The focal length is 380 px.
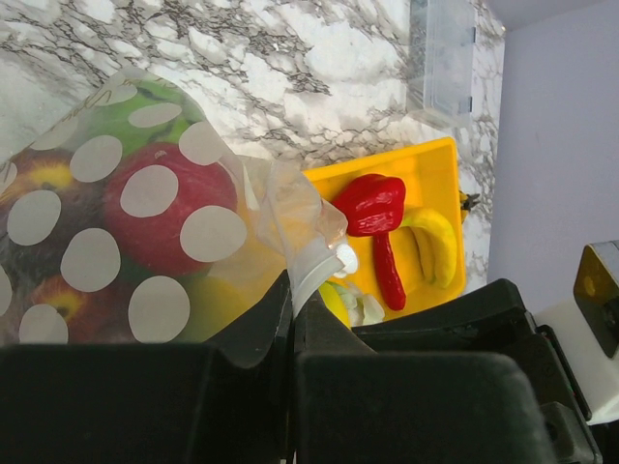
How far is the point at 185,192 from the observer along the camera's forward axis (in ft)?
0.61

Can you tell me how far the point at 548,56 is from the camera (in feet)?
2.67

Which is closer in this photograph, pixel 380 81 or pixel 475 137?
pixel 380 81

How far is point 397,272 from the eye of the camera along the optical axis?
530mm

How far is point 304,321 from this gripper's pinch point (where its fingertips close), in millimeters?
56

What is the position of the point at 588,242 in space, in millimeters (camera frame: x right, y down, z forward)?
(548, 11, 743)

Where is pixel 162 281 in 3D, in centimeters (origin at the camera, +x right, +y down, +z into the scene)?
(-6.5, 1.9, 16.3)

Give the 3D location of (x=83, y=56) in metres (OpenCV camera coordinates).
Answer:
(-0.168, -0.132, 0.275)

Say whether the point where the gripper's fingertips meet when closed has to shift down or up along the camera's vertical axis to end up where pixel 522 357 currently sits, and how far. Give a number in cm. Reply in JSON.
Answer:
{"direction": "down", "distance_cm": 4.2}

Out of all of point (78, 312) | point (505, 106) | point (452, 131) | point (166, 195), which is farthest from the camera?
point (505, 106)

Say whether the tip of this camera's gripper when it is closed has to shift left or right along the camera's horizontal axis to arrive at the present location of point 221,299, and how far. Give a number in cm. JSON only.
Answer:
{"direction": "left", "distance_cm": 3.2}

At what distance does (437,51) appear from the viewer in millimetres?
571

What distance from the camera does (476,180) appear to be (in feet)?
2.55

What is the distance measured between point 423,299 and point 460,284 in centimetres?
7.0

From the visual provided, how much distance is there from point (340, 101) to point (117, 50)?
0.26 meters

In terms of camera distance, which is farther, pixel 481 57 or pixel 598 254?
pixel 481 57

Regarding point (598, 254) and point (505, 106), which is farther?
point (505, 106)

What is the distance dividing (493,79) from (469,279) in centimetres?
43.7

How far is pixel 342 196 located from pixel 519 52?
709 mm

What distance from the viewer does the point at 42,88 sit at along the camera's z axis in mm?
259

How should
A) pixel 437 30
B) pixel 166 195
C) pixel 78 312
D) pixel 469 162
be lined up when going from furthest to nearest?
pixel 469 162
pixel 437 30
pixel 166 195
pixel 78 312

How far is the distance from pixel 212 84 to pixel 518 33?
831 mm

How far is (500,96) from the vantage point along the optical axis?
0.85 meters

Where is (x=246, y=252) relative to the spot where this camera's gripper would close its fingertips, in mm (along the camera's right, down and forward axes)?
(-23, -12, 19)

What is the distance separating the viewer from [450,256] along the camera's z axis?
1.843ft

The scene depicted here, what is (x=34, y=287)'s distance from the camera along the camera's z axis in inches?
6.79

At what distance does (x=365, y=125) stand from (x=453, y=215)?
0.20m
